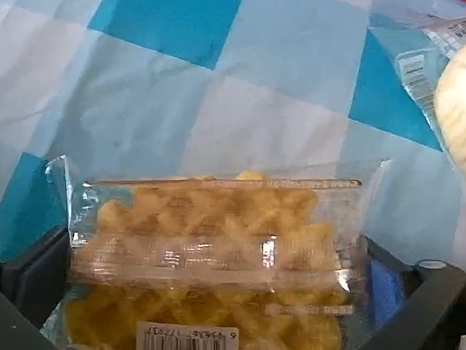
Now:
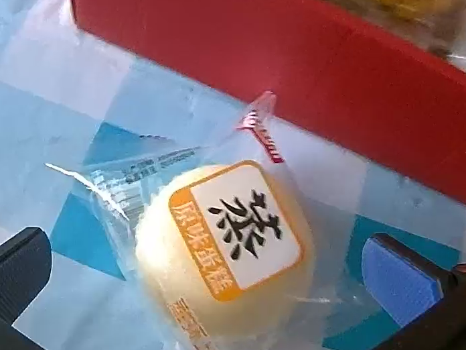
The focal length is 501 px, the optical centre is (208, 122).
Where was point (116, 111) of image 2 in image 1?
[379, 5]
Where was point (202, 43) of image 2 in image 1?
out of view
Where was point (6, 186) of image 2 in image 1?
[299, 64]
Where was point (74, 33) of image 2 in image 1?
out of view
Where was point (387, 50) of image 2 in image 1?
out of view
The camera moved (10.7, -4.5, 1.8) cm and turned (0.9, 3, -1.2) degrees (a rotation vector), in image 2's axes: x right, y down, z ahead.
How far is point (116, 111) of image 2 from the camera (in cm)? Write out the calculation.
In image 1: (379, 5)
Lens distortion: too large to triangulate
Depth by eye ~ 20.4 cm
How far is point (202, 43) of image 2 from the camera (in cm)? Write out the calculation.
In image 1: out of view, so can't triangulate
Depth by eye ~ 18.8 cm
